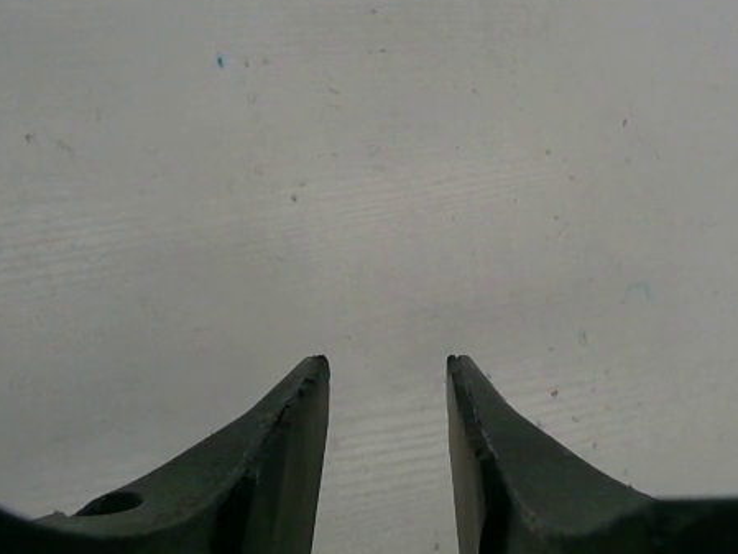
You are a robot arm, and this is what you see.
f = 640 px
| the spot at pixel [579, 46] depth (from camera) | 11.6in. |
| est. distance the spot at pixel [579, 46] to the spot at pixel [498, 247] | 4.2in. |
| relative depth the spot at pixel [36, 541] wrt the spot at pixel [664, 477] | -10.1in. |
